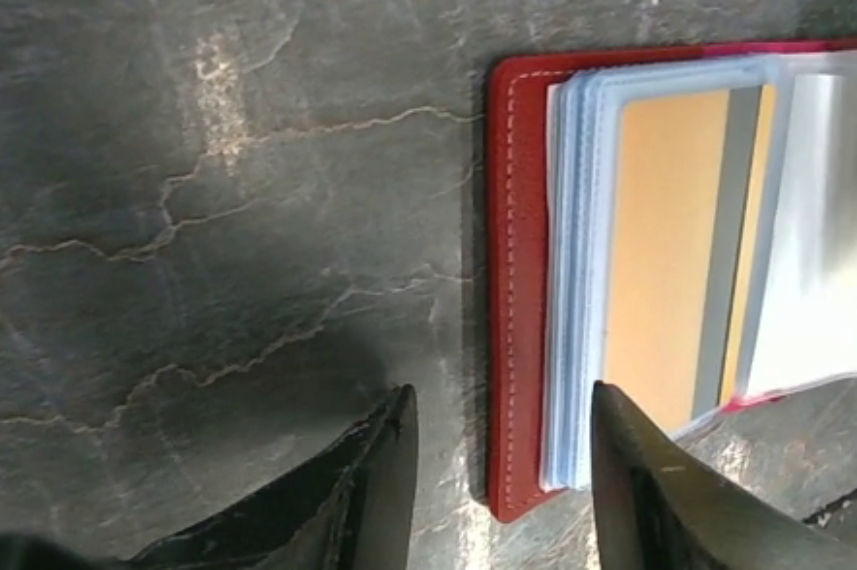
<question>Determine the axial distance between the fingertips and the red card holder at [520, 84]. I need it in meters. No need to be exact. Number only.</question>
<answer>0.04</answer>
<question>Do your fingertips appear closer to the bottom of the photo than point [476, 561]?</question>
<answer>No</answer>
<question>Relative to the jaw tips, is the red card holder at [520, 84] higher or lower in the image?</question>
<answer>Higher</answer>
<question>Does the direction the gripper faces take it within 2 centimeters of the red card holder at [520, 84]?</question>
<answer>No</answer>
